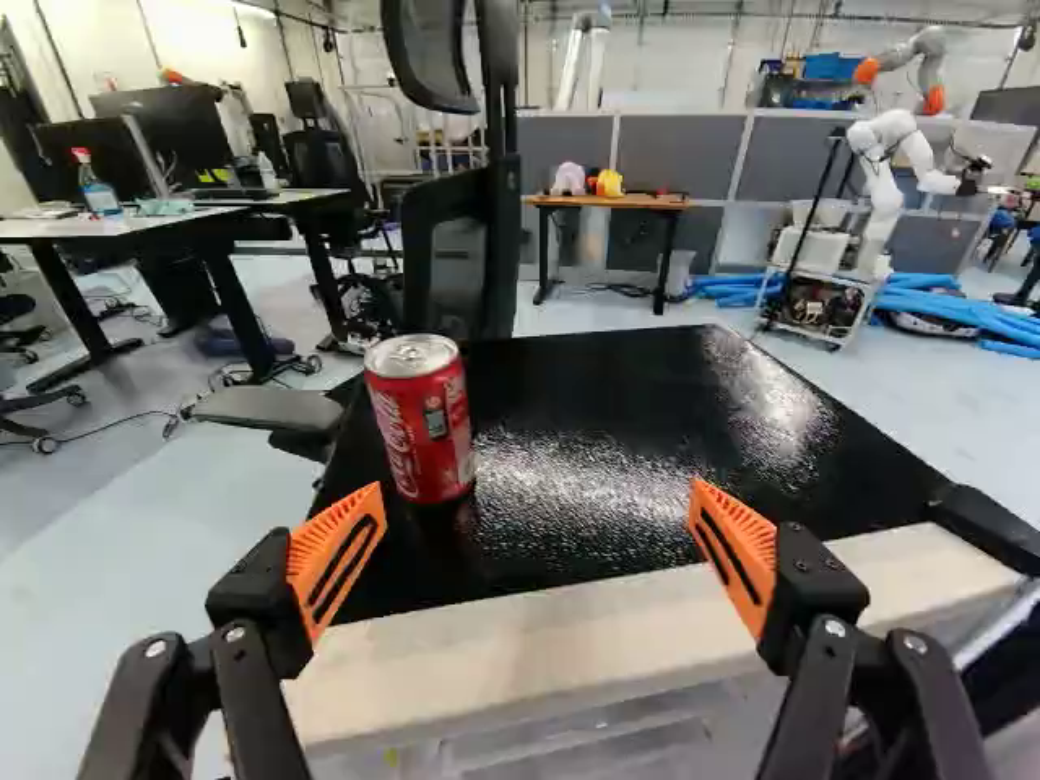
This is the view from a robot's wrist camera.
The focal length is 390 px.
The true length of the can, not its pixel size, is 11.2 centimeters.
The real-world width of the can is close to 5.6 centimeters.
